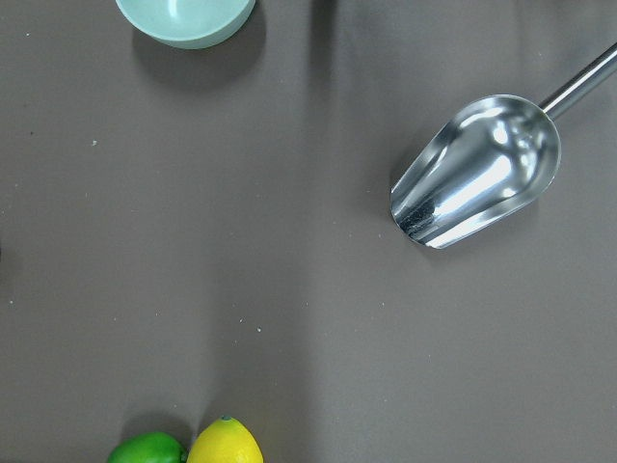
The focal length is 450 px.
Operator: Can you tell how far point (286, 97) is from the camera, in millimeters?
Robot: It's roughly 429 mm from the lens.
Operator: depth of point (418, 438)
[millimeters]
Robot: 398 mm.
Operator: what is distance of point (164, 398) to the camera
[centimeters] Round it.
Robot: Looks like 42 cm.
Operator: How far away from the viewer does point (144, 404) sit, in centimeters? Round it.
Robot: Approximately 42 cm.
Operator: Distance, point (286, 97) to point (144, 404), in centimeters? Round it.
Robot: Estimated: 32 cm.
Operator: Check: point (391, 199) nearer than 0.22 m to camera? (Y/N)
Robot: N
